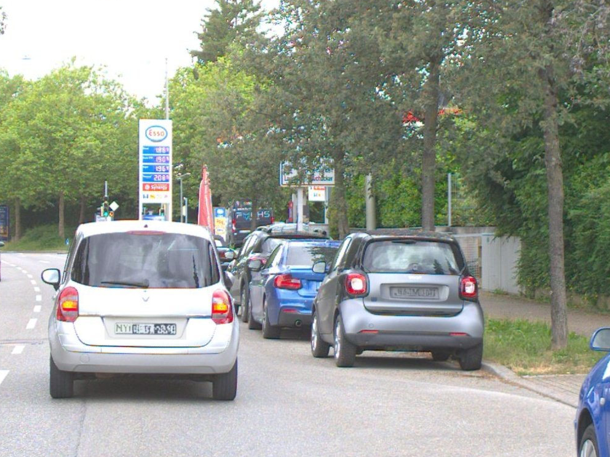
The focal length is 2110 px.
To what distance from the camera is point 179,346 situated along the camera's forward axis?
17386mm

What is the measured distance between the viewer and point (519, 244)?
4436cm

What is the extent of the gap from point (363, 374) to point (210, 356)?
16.2 feet

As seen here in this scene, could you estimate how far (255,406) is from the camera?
1771 centimetres

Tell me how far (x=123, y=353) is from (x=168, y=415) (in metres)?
1.03

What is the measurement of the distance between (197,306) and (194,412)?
0.95 meters

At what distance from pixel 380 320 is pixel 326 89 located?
61.1 ft

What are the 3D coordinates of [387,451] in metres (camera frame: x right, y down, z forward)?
(0.56, 1.52, 14.50)

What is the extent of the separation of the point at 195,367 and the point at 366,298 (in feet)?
20.5

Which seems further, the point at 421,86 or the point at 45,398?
the point at 421,86

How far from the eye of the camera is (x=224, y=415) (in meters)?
16.8

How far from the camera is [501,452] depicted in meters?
14.7

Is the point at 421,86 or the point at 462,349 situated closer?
the point at 462,349

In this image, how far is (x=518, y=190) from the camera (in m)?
41.6

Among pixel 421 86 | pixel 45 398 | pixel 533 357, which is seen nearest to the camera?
pixel 45 398

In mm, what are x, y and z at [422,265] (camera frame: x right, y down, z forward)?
(1295, 409, 23404)

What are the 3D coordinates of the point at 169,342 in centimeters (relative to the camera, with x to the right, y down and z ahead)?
(-112, 94, 1738)

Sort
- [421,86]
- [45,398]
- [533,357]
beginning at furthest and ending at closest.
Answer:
[421,86] → [533,357] → [45,398]

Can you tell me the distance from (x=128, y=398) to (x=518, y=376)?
578 centimetres

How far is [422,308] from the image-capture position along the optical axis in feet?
76.6

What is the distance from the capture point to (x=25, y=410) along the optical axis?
1709 centimetres

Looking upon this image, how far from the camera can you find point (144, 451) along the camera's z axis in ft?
45.8
